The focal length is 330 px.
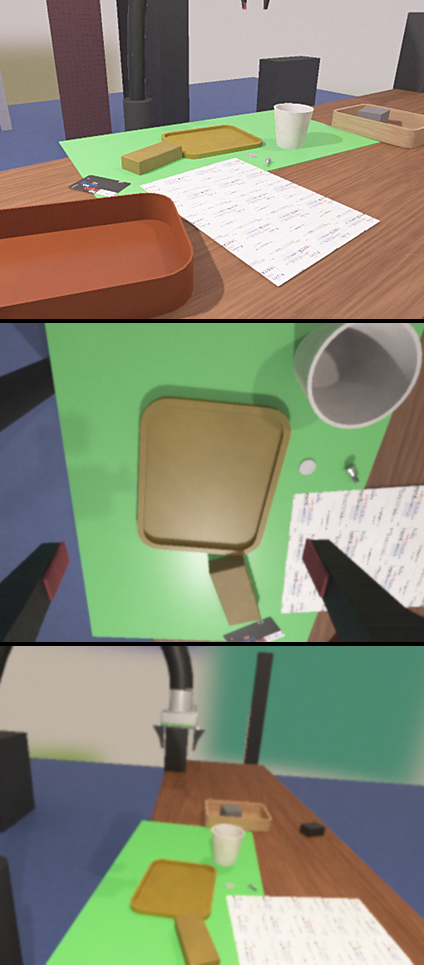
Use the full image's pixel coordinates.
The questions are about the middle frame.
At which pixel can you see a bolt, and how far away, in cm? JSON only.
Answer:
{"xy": [351, 471], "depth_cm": 38.9}

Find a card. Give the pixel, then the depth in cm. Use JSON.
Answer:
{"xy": [253, 634], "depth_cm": 52.6}

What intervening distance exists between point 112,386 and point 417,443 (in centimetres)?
33.6

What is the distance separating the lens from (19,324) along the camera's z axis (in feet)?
3.236

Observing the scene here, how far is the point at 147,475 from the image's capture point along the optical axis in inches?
14.85

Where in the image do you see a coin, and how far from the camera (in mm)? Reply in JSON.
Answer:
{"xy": [307, 467], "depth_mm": 389}

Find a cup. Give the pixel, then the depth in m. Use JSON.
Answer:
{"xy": [358, 368], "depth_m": 0.326}

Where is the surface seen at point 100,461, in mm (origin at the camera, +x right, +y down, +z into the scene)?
(-128, -24, 367)

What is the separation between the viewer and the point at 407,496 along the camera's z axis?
42.0 centimetres

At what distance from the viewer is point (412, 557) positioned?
46.8cm

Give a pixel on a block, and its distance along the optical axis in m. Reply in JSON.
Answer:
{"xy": [234, 589], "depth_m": 0.440}

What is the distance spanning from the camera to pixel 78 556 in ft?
4.652

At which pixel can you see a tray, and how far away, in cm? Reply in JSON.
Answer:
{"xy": [208, 474], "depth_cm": 38.2}

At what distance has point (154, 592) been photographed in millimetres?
470

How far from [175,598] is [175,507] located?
162 millimetres

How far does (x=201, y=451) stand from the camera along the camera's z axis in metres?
0.369

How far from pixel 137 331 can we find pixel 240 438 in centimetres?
14.7

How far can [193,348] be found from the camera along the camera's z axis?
322mm

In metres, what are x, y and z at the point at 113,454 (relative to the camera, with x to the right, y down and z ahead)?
(-0.112, -0.031, 0.365)
